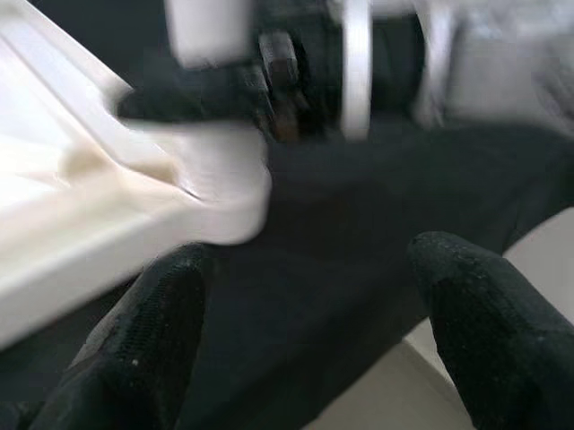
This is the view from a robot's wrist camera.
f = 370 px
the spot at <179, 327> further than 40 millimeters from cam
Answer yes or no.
Yes
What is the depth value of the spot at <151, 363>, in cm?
6.4 centimeters from the camera.
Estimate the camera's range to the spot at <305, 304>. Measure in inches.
Roughly 10.1 inches.
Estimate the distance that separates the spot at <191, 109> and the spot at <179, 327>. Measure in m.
Roughly 0.125 meters.
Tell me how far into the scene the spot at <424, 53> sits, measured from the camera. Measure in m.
Maybe 0.157 meters.
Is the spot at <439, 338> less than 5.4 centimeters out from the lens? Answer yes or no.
No
